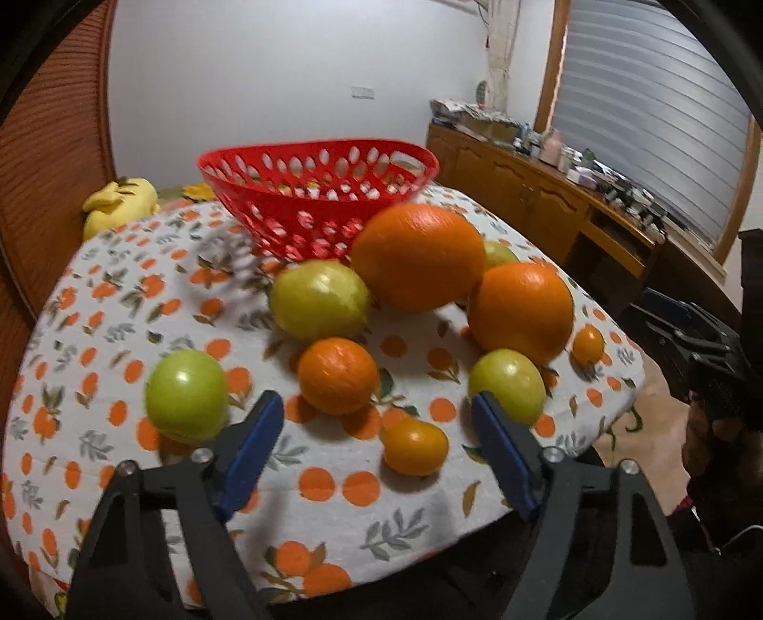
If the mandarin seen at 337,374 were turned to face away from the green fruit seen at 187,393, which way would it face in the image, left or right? right
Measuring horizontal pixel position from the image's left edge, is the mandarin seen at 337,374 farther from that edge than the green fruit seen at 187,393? yes
